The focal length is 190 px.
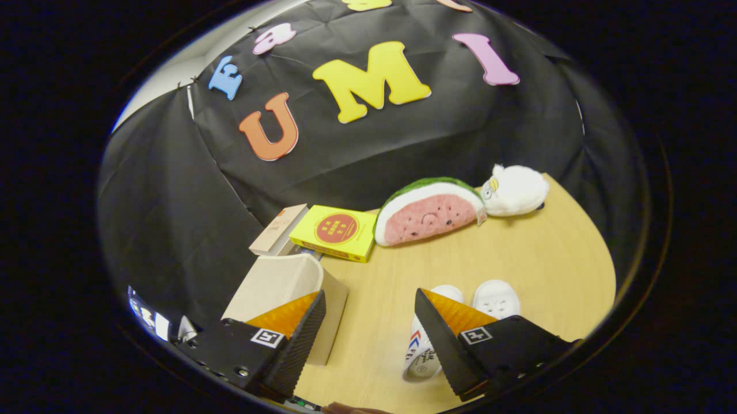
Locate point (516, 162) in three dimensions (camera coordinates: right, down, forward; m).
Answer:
(0.569, -0.227, 0.552)

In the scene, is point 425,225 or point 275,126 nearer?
point 425,225

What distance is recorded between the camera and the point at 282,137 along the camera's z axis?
64.3 cm

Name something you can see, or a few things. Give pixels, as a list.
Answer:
- storage box (282, 282)

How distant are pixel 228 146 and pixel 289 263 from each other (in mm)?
851

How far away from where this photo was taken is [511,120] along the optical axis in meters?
0.452

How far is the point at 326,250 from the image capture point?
50.0 cm

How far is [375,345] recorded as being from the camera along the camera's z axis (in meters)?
0.257

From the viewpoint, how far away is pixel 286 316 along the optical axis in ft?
0.310

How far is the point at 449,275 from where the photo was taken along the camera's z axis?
34.3 cm

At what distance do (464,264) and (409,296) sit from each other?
14.0cm

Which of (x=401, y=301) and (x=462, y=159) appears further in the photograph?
(x=462, y=159)

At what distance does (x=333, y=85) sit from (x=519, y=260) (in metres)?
0.798

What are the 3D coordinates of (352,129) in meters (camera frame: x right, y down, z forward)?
(-0.078, -0.336, 0.598)

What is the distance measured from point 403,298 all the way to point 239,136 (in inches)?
39.33

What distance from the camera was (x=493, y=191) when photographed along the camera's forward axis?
39.0cm

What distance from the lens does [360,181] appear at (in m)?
0.719

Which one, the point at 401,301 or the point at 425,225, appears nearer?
the point at 401,301
